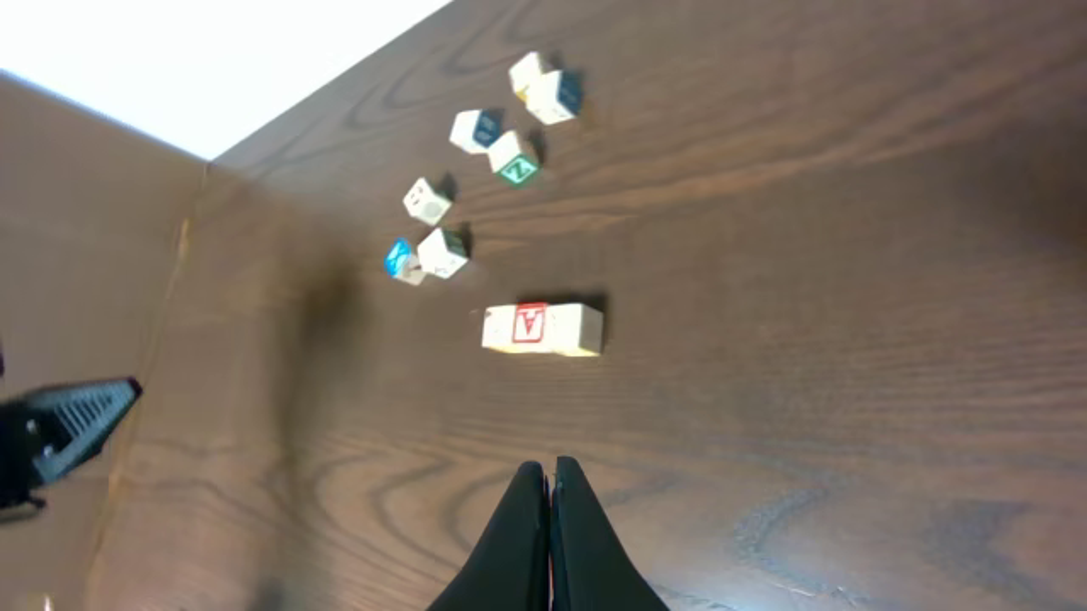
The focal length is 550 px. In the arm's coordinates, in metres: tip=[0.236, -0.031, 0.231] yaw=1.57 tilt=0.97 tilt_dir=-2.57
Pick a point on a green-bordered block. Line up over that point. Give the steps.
Green-bordered block: pixel (522, 168)
Spot straight below the gripper: (839, 501)
Error right in the picture ~ -0.200 m
Error up in the picture ~ 0.266 m
Picture right, in the arm's axes = (cos(yaw), sin(yaw)) = (cos(1.57), sin(1.57)) = (0.001, 1.000)
Picture up, in the arm's axes = (-sin(yaw), cos(yaw)) = (-1.000, 0.001)
Move = error right * picture right + error up * picture up = -0.200 * (0.001, 1.000) + 0.266 * (-1.000, 0.001) = (-0.266, -0.200) m
New position = tip + move = (0.236, -0.031) + (-0.266, -0.200) = (-0.030, -0.231) m
Length of the move = sqrt((-0.266)**2 + (-0.200)**2) = 0.333 m
Already lined up (within 0.02 m)? 0.333 >= 0.02, so no
